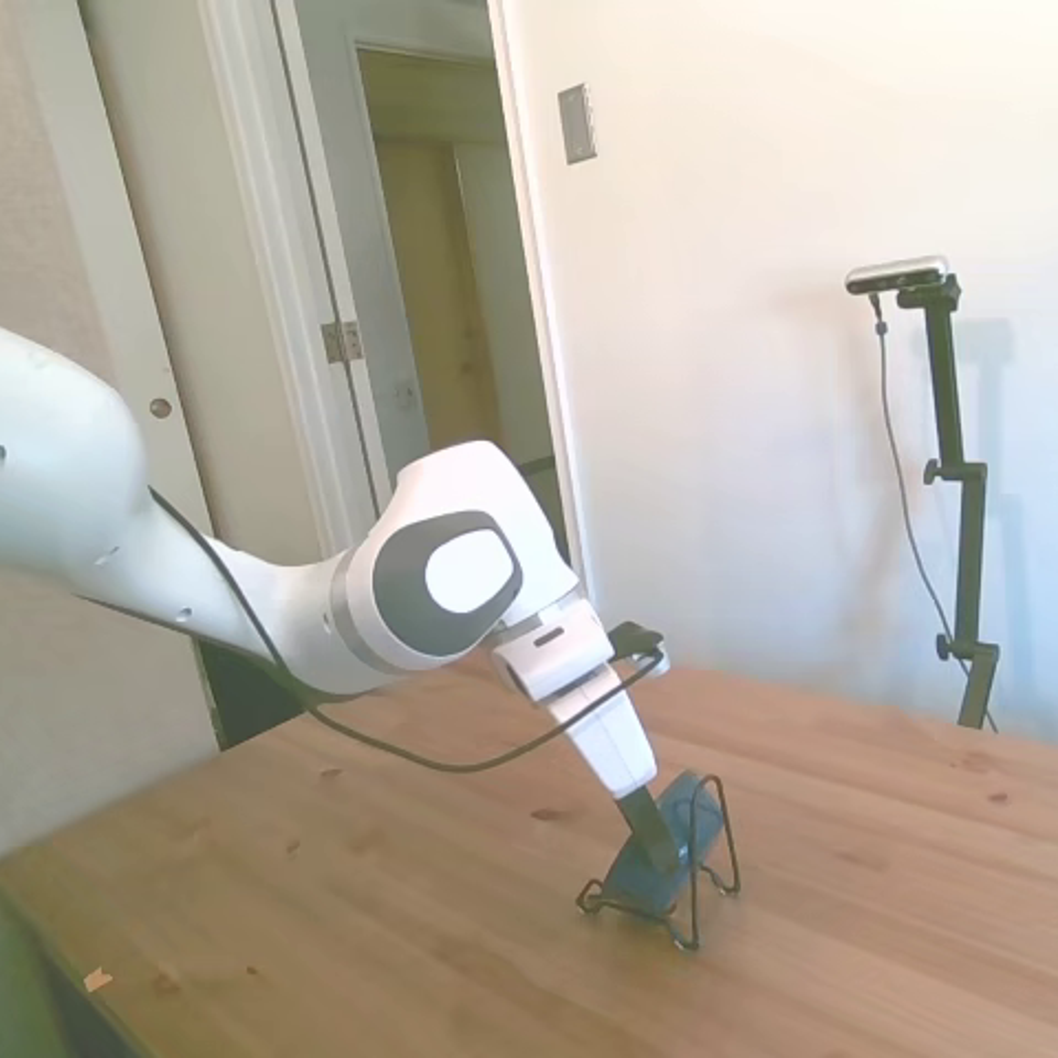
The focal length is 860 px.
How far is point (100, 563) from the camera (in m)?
0.442
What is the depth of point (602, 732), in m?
0.551
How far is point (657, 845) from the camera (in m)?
0.628
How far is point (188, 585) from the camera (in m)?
0.529
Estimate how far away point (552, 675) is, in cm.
55.4
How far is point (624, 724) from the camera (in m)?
0.554
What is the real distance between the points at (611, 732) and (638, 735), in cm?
1.7
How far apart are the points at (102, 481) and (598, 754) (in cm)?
31.7
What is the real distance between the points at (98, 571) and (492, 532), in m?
0.221
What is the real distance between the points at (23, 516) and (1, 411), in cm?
4.7
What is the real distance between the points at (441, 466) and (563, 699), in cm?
17.6
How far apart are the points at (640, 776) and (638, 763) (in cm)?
1.0
